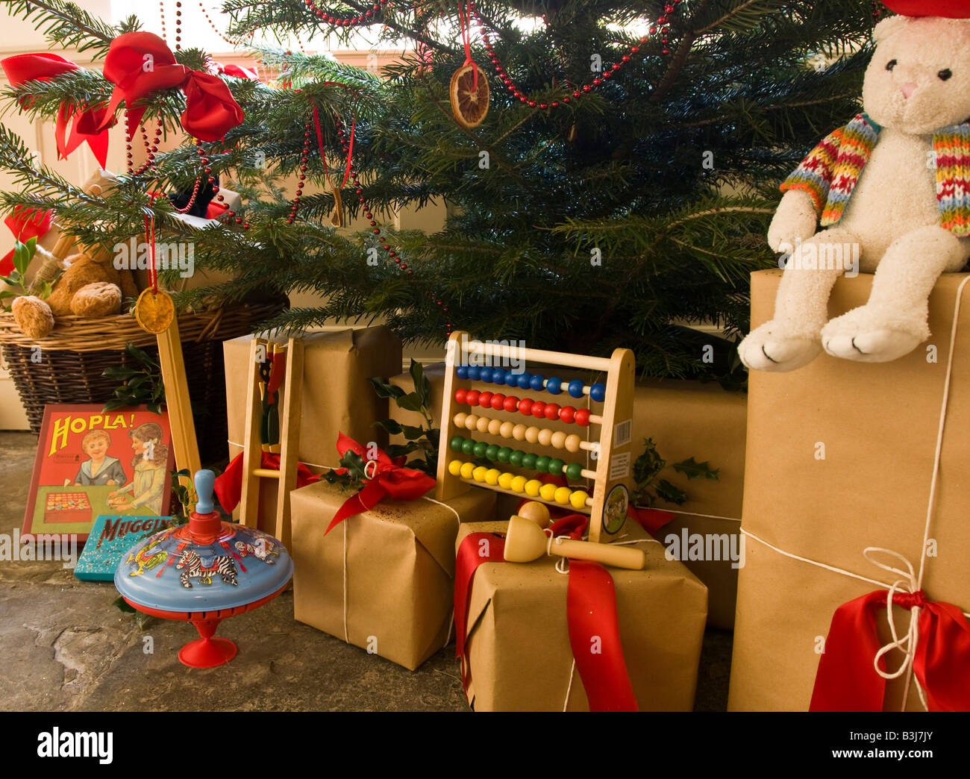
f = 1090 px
Depth estimate for the spinning top toy, please. Give it in cm.
=> 121.2 cm
I'd like to know the distance between the red ribbon at <579, 617> and the wooden toy mallet at <544, 545>. Give it in cm.
=> 9.5 cm
How far is it from the spinning top toy at <204, 575> over to the vintage children's book at <98, 468>? Give it in cm.
=> 48.8 cm
Need to know the nearer one: the vintage children's book at <98, 468> or the red ribbon at <579, 617>.
=> The red ribbon
Camera-to-wooden toy mallet range? Give it in cm.
=> 115.2 cm
